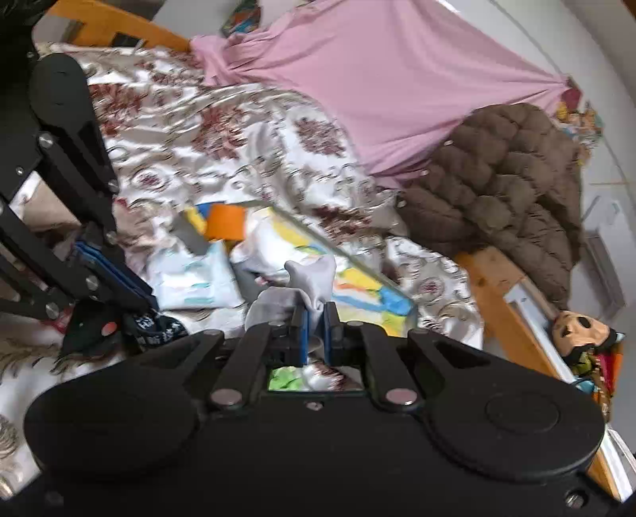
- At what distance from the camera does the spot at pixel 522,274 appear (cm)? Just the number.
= 56.6
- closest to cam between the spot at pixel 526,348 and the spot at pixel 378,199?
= spot at pixel 526,348
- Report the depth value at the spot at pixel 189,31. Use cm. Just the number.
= 113.7
